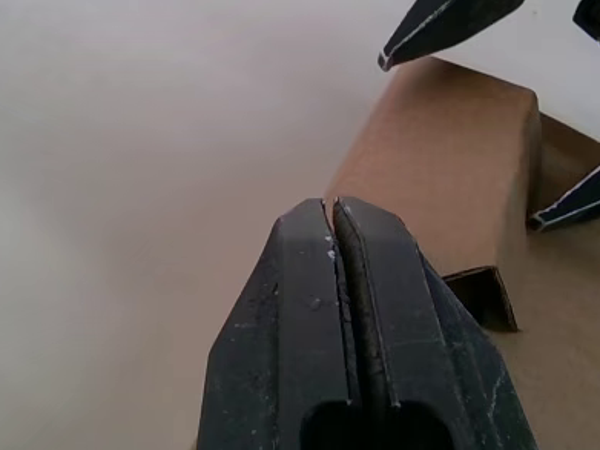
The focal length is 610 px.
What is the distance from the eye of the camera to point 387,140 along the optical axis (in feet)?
0.43

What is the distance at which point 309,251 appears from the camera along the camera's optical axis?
7.7 cm

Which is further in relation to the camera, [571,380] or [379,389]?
[571,380]

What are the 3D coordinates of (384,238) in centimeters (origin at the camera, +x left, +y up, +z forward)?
(-1.1, -0.2, 7.8)

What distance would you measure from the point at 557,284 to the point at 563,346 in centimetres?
1.2

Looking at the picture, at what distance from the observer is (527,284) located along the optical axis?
11.7 centimetres

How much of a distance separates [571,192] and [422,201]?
0.122 feet

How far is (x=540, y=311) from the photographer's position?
0.377ft

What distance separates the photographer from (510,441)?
60 millimetres

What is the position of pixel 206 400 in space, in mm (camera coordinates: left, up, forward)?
(10, -18, 63)

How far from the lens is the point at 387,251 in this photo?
0.07m

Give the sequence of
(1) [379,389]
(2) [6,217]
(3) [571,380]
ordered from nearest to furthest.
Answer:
(1) [379,389] < (3) [571,380] < (2) [6,217]

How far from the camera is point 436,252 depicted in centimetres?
10.4

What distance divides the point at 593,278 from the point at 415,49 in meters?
0.07

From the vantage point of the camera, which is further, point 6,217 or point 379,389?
point 6,217

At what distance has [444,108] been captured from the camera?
0.13 metres

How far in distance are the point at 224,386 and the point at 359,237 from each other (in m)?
0.03

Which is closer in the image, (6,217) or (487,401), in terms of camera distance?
(487,401)

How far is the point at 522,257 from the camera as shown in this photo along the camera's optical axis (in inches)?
4.65

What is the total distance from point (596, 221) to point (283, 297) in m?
0.09

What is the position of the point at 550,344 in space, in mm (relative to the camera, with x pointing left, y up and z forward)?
(-45, -21, 112)

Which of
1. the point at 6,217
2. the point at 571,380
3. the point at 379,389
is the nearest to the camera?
the point at 379,389
